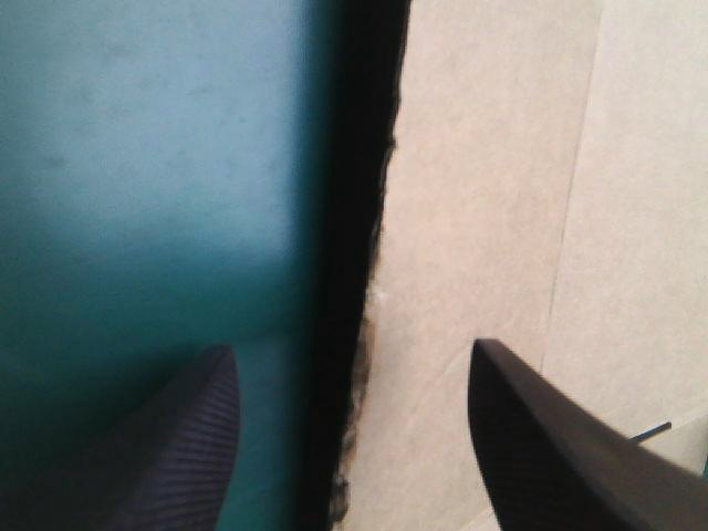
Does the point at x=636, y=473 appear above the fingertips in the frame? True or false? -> False
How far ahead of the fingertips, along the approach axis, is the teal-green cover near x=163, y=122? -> Approximately 0.5 centimeters
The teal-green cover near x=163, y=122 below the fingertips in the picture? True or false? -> False
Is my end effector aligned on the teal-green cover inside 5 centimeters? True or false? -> False
